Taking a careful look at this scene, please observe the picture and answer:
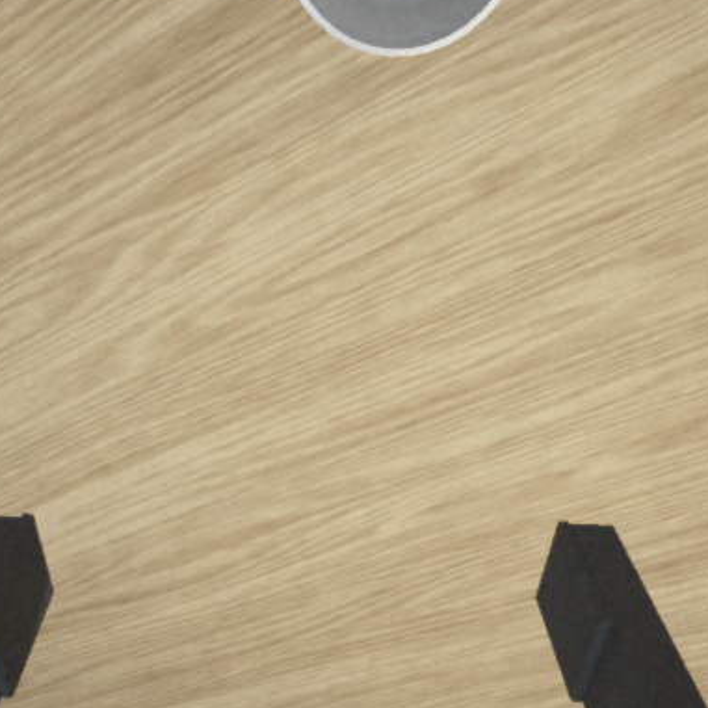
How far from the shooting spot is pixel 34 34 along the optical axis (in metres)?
0.34

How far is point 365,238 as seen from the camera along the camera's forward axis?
402mm

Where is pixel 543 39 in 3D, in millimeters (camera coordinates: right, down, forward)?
(93, -155, 347)

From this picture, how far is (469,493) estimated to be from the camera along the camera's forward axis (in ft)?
1.67

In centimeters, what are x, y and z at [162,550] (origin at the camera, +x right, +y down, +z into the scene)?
(-15.7, 16.1, 54.5)

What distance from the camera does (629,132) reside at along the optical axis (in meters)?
0.37

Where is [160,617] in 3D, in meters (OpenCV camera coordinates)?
(-0.172, 0.235, 0.591)

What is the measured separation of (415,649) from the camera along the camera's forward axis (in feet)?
2.00

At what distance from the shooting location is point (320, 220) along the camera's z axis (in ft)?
1.30

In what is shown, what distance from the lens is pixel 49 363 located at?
1.475ft

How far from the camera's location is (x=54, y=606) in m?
0.59

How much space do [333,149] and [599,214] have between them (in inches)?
6.05

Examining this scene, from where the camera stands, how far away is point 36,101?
361 mm
